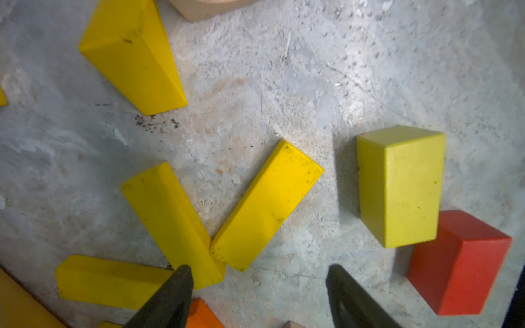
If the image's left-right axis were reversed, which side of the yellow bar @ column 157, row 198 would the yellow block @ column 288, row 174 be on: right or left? left
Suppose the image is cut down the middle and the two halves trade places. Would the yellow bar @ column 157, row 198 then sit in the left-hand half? no
